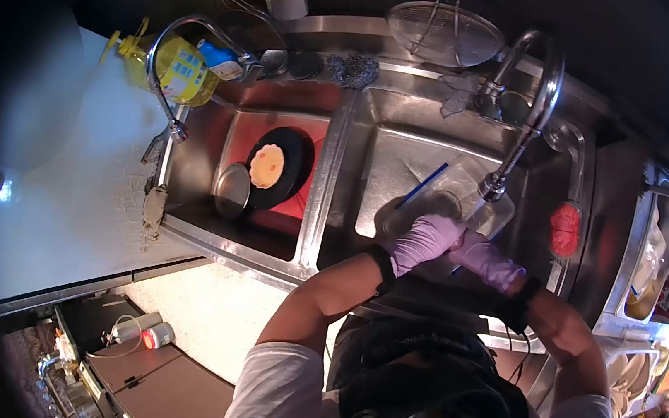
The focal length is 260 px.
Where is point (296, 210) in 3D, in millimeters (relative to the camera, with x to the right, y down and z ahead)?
(-112, 5, 739)

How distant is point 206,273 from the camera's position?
151.6 centimetres

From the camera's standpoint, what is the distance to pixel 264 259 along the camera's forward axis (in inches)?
21.74

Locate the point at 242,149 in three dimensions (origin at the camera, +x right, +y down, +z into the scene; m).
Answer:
(-0.334, -0.213, 0.856)

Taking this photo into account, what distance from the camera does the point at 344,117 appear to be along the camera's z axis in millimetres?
513

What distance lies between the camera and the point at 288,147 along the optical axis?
2.457 ft

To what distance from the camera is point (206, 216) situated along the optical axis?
83.8cm

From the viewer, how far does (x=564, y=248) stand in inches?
14.27

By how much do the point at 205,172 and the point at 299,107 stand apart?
41.5 cm

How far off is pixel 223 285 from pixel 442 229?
4.929 ft

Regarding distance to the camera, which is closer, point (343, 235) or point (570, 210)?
point (570, 210)

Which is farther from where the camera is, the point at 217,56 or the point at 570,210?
the point at 217,56

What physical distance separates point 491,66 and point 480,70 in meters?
0.03

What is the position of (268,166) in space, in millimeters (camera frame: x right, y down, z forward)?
(-220, -141, 815)

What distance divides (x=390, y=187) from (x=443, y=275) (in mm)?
292

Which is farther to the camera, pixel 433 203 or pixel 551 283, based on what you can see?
pixel 433 203

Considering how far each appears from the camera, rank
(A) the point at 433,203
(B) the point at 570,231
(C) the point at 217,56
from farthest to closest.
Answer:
(A) the point at 433,203 > (C) the point at 217,56 > (B) the point at 570,231

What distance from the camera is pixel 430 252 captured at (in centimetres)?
39.4

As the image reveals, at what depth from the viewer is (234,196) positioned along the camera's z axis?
83.6 centimetres

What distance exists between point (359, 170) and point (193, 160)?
23.59 inches

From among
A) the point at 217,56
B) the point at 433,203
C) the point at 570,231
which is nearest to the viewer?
the point at 570,231

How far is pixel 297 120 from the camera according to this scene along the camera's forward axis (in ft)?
2.65

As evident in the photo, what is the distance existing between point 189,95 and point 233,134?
32.3 cm
